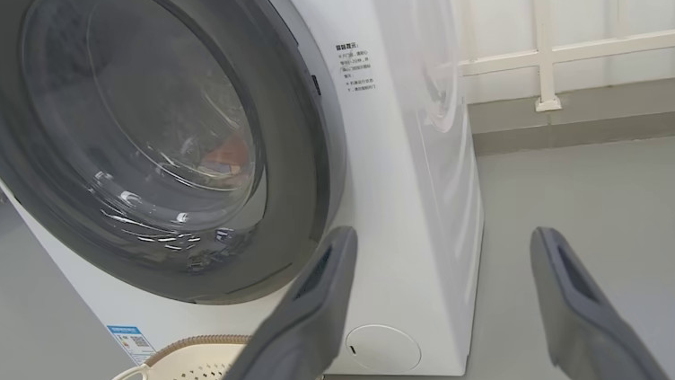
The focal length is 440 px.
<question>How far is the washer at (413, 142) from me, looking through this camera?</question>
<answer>approximately 16.8 in</answer>
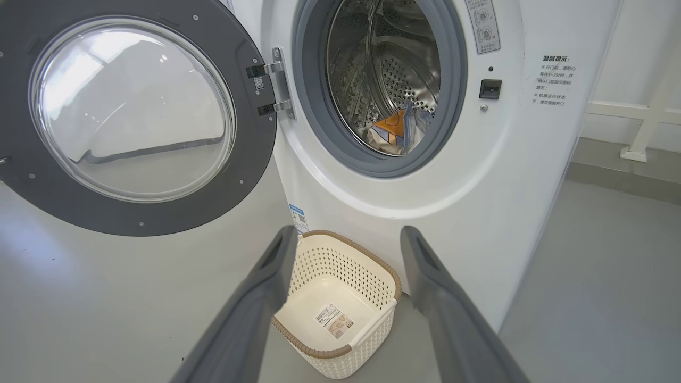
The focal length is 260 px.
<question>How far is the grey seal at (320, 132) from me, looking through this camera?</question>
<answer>approximately 20.2 in</answer>
